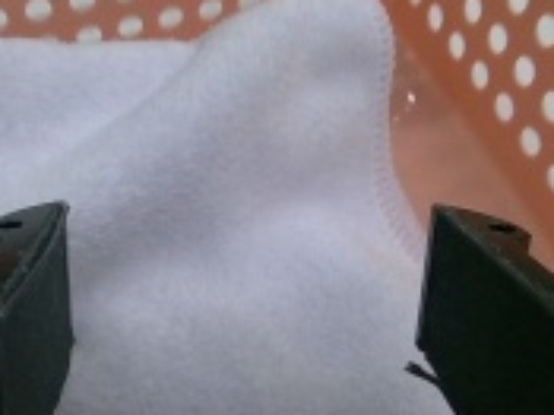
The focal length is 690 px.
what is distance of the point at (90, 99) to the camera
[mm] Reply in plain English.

The range from the camera to the point at (90, 99) is 142 millimetres.

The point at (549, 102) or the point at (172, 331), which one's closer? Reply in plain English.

Looking at the point at (172, 331) and the point at (549, 102), what sits nearer the lens is the point at (172, 331).

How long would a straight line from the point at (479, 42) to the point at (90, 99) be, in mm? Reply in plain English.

The point at (479, 42) and the point at (90, 99) sit about 149 millimetres from each other.

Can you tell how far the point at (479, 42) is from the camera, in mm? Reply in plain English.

The camera sees the point at (479, 42) at a depth of 241 millimetres.

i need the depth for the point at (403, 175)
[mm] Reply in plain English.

The point at (403, 175) is at a depth of 245 millimetres.

